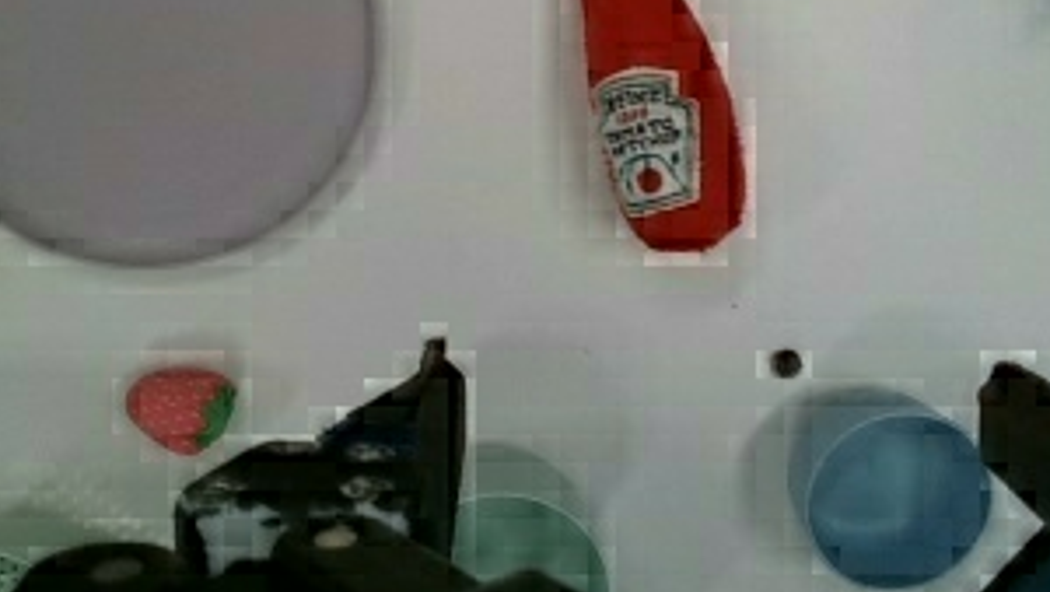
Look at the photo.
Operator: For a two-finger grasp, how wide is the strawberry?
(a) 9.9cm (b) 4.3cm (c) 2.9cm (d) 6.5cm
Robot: b
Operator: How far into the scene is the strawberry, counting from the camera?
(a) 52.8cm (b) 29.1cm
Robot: a
